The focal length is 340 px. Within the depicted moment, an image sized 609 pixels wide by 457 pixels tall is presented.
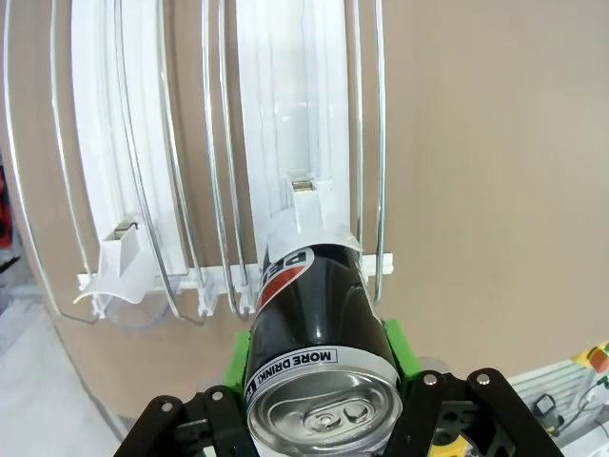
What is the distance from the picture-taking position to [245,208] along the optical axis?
0.738ft

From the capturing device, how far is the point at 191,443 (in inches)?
3.68

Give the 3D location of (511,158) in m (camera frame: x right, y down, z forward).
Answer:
(0.153, -0.067, 0.227)

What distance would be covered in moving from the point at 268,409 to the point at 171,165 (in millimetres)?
169

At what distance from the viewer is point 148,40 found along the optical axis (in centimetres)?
17.1

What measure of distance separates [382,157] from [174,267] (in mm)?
163

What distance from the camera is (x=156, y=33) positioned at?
170mm

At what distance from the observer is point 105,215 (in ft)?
0.700

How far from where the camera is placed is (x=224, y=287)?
0.803 ft

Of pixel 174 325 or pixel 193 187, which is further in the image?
pixel 174 325

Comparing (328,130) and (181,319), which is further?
(181,319)

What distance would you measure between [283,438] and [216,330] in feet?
0.578

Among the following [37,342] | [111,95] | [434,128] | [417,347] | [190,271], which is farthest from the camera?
[37,342]

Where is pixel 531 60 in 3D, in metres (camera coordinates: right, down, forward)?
(0.165, -0.140, 0.194)

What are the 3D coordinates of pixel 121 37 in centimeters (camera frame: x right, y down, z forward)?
(-12.1, -13.3, 16.7)

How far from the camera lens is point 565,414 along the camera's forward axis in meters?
0.643

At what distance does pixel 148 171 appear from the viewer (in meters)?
0.205

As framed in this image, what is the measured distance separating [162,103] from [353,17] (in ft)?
0.429

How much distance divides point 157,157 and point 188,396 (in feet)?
0.738

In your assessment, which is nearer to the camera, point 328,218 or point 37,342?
point 328,218

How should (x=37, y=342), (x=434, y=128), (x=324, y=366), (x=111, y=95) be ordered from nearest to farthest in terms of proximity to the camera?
(x=324, y=366) < (x=111, y=95) < (x=434, y=128) < (x=37, y=342)

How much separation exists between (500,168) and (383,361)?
0.198 metres

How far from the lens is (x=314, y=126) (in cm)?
20.4
